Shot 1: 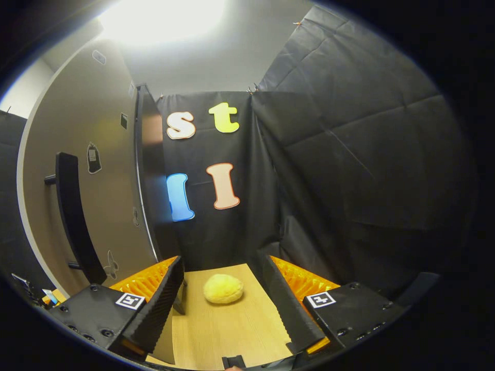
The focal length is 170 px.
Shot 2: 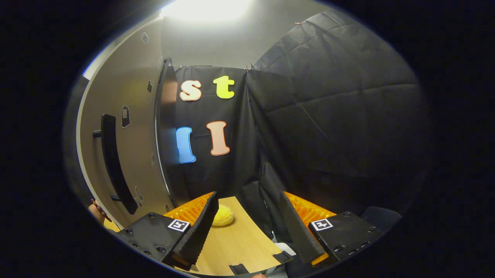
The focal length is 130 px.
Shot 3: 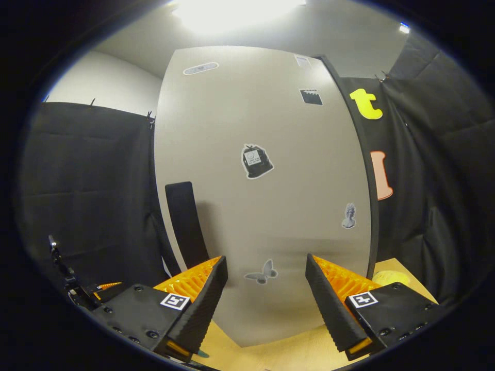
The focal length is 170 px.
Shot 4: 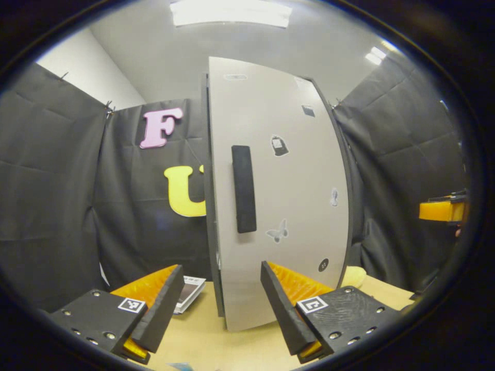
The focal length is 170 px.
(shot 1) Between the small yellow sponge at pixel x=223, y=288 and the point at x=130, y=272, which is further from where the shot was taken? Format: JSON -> {"estimate": "small yellow sponge at pixel x=223, y=288"}
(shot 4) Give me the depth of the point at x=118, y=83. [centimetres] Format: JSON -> {"estimate_cm": 125.0}
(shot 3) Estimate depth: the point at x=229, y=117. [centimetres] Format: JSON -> {"estimate_cm": 25.8}
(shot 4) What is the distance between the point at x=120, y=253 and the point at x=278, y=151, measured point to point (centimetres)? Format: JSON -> {"estimate_cm": 101.4}
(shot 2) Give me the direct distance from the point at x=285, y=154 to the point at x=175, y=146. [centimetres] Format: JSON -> {"estimate_cm": 65.0}
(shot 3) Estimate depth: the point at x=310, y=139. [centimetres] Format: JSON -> {"estimate_cm": 24.5}
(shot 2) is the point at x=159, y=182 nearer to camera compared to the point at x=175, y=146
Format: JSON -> {"estimate": true}
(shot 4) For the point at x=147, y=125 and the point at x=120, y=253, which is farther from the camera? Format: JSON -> {"estimate": "point at x=147, y=125"}
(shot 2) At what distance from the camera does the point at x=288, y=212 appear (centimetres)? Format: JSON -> {"estimate_cm": 10.3}
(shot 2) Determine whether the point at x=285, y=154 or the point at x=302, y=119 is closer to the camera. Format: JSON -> {"estimate": "point at x=302, y=119"}
